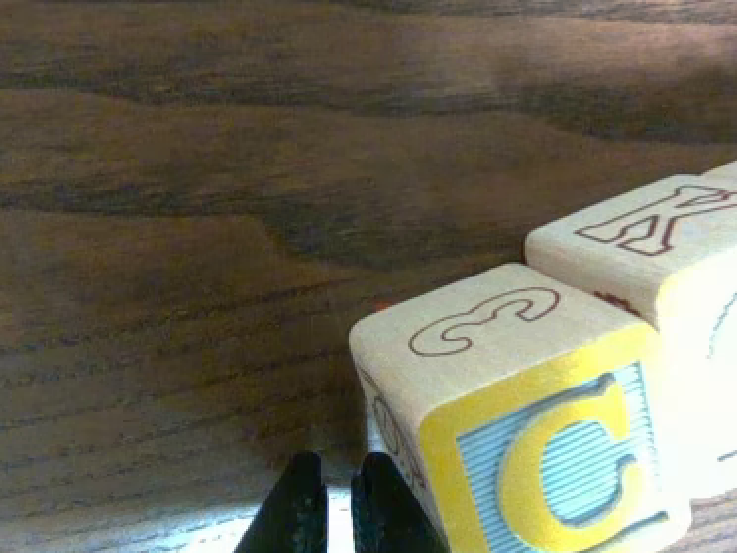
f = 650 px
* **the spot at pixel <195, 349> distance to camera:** 90 millimetres
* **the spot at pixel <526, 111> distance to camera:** 95 millimetres
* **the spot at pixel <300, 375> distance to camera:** 95 millimetres
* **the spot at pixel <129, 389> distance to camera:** 89 millimetres
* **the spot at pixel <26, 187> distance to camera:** 79 millimetres
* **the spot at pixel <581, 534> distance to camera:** 75 millimetres
